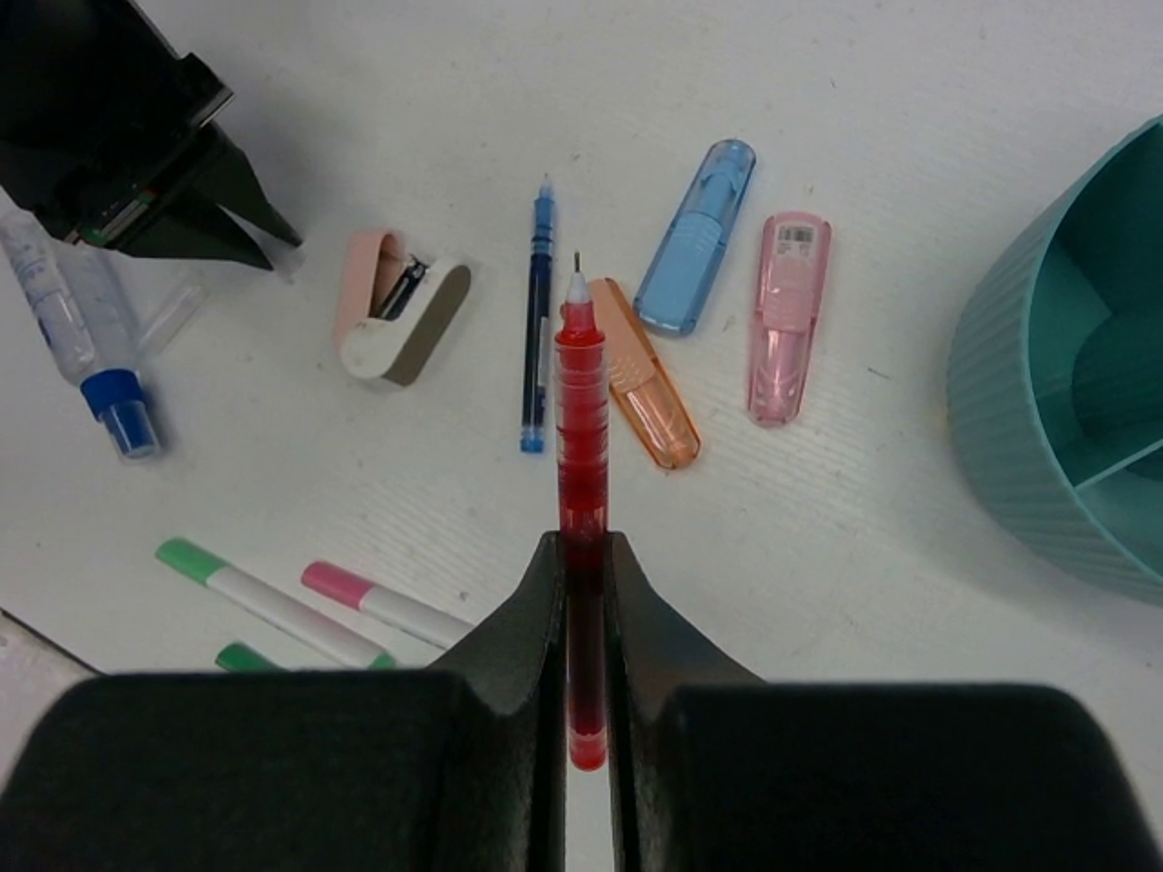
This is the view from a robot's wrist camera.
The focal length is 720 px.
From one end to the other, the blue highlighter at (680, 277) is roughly 0.087 meters.
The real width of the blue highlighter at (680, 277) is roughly 0.024 meters.
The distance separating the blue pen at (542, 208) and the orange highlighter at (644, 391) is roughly 0.095 meters.
